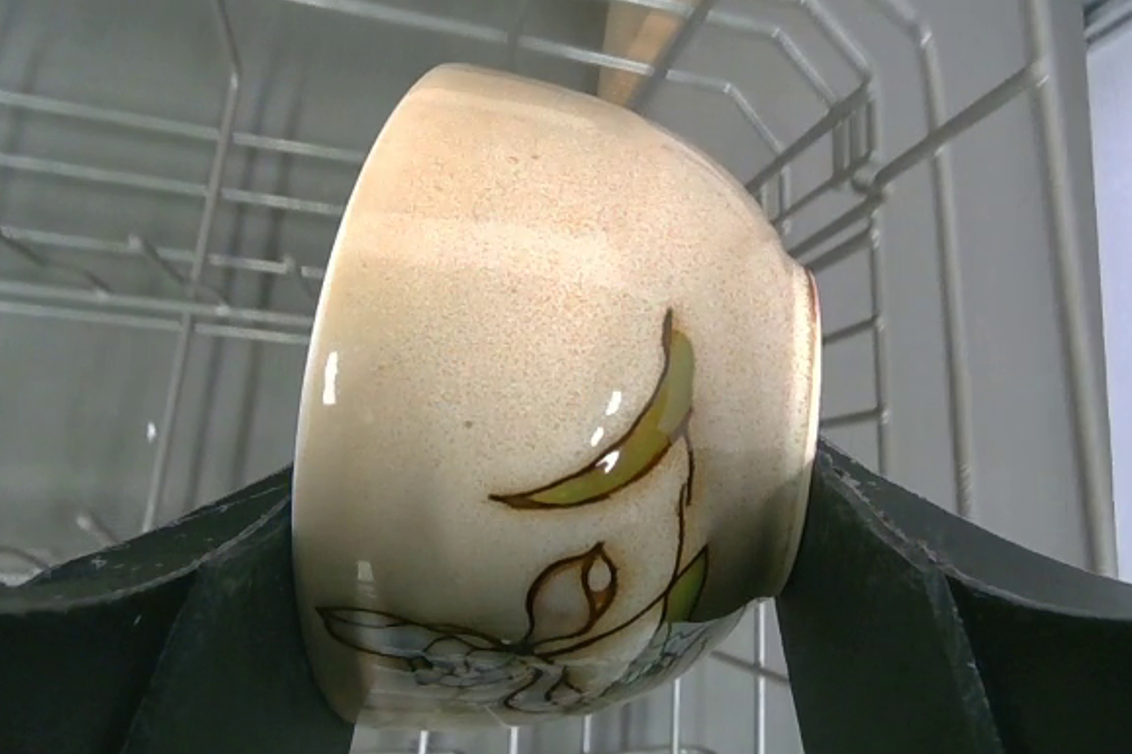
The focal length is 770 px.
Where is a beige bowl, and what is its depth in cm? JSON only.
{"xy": [561, 396], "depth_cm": 9.1}
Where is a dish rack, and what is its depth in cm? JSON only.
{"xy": [194, 57], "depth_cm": 35.6}
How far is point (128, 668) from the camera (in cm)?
6.1
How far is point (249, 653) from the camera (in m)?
0.082
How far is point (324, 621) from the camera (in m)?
0.095
